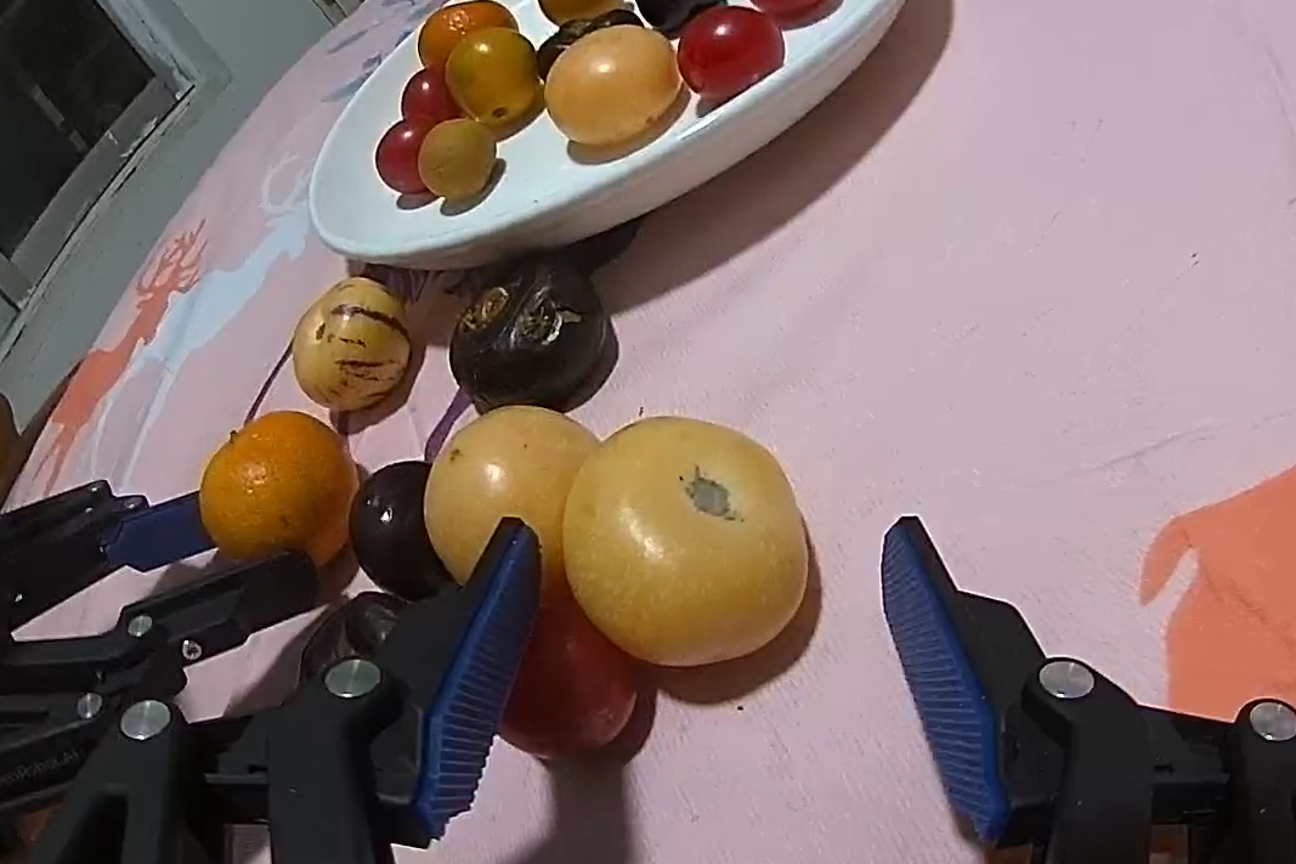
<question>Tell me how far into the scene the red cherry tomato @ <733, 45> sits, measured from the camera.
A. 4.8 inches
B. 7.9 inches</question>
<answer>B</answer>
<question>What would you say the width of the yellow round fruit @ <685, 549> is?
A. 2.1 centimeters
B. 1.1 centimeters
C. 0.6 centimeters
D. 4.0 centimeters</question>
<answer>D</answer>
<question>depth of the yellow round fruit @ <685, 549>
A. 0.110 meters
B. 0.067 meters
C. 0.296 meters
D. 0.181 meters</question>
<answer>A</answer>
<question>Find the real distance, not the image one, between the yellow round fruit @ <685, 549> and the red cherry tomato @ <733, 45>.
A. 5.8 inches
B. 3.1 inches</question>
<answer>A</answer>
